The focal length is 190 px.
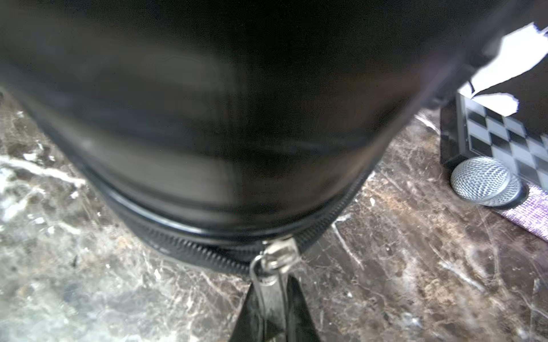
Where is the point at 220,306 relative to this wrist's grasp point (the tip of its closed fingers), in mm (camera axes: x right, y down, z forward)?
(-38, 40, 46)

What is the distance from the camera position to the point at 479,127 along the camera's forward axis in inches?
10.82

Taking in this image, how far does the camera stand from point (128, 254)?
0.470ft

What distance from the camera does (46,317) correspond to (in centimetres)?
12.0

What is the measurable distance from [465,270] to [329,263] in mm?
153

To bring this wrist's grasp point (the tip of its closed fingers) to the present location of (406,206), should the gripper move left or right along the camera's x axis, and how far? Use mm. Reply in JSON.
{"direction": "right", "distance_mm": 154}

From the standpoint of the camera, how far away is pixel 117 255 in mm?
142

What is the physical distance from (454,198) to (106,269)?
365 mm

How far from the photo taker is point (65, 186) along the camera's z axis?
0.155m

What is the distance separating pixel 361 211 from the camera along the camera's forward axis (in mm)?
204

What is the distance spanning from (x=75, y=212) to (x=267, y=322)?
0.170m

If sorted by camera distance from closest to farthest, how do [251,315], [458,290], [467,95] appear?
1. [251,315]
2. [458,290]
3. [467,95]

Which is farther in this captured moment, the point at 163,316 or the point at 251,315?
the point at 163,316

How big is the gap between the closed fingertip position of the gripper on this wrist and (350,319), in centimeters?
10.5

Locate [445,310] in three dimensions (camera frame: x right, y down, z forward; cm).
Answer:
(15.9, 11.6, 17.4)

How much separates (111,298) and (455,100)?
484 mm

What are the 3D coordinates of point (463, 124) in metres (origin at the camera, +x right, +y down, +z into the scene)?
(0.274, -0.067, 0.273)

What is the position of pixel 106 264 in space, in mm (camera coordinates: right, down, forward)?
(-119, 61, 138)

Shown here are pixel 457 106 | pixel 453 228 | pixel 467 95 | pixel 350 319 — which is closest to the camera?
pixel 350 319

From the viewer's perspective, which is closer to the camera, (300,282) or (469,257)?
(300,282)

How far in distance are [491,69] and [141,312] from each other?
0.573 m

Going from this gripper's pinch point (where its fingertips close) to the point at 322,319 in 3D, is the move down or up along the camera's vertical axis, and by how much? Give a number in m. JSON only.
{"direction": "down", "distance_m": 0.056}

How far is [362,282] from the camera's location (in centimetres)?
17.0

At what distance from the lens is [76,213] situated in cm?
14.9

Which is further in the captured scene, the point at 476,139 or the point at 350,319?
the point at 476,139

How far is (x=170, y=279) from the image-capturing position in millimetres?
142

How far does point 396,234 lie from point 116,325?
246mm
